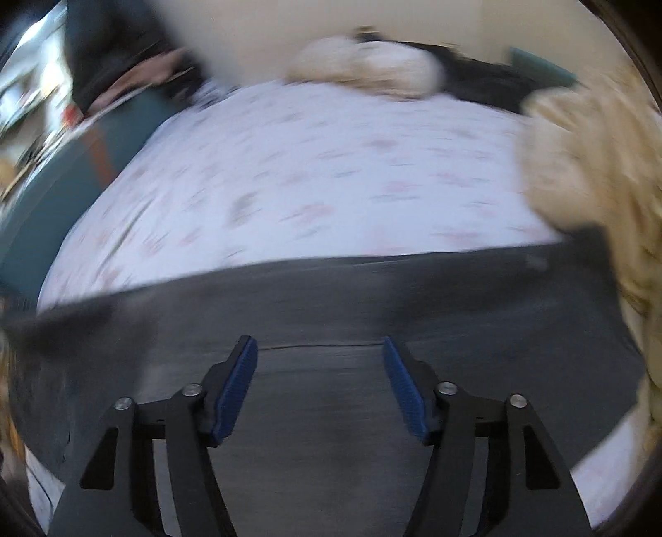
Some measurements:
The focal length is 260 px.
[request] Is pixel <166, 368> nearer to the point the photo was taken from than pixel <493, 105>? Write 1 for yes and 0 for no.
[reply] 1
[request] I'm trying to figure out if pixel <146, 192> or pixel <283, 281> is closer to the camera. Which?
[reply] Pixel <283, 281> is closer to the camera.
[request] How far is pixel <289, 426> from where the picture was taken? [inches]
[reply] It's 6.5 inches away.
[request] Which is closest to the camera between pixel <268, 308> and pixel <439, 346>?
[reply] Pixel <439, 346> is closer.
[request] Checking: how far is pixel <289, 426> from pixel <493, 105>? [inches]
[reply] About 31.7 inches.
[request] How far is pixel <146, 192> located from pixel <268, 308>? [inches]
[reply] Best guess: 16.3 inches.
